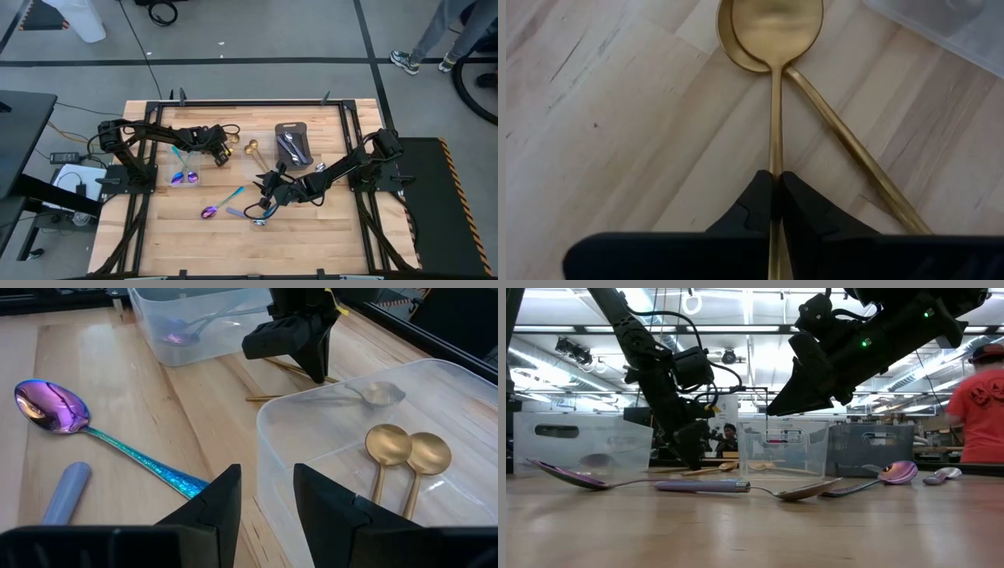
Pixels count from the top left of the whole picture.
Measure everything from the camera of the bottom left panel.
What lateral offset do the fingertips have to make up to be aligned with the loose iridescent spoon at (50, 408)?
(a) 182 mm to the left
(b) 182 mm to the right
a
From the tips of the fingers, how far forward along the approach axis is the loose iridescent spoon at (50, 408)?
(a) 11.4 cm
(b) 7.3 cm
a
